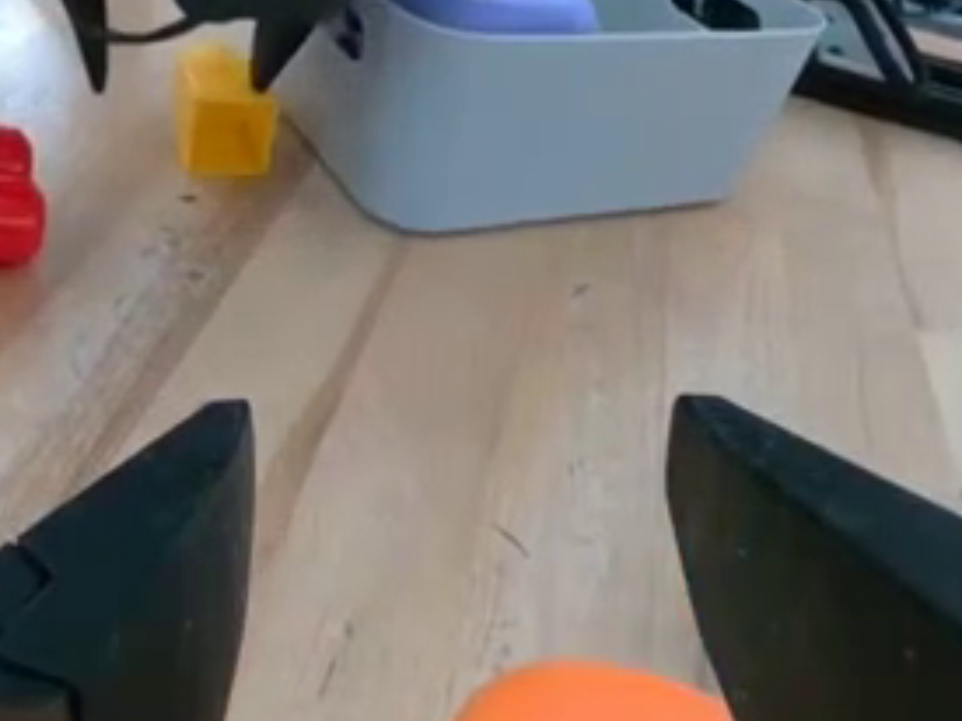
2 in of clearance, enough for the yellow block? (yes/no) yes
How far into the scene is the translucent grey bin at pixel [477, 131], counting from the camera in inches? 15.1 in
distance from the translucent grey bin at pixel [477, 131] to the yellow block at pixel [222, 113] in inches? 3.6 in
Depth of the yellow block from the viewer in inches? 16.0 in
